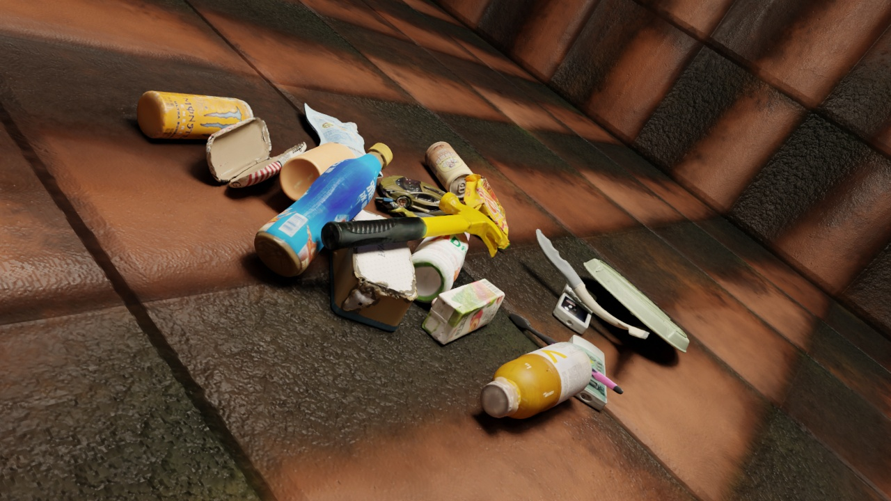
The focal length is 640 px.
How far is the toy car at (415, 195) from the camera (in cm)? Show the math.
Edge pixels: (377, 189), (446, 192)
True span across the view: about 11.5 cm
Span in pixels = sqrt((446 - 377)^2 + (192 - 189)^2) = 69 px
Depth = focal length * true span / span in pixels = 640 * 11.5 / 69 = 106.7 cm
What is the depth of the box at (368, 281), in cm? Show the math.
Edge pixels: (386, 243), (387, 331)
True span across the view: about 10.7 cm
Span in pixels = sqrt((387 - 386)^2 + (331 - 243)^2) = 88 px
Depth = focal length * true span / span in pixels = 640 * 10.7 / 88 = 77.8 cm
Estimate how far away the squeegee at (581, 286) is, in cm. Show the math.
Edge pixels: (535, 234), (646, 339)
True span across the view: about 24.7 cm
Span in pixels = sqrt((646 - 535)^2 + (339 - 234)^2) = 153 px
Depth = focal length * true span / span in pixels = 640 * 24.7 / 153 = 103.3 cm
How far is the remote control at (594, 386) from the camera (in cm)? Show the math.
Edge pixels: (585, 339), (594, 408)
True span across the view: about 9.7 cm
Span in pixels = sqrt((594 - 585)^2 + (408 - 339)^2) = 70 px
Depth = focal length * true span / span in pixels = 640 * 9.7 / 70 = 88.7 cm
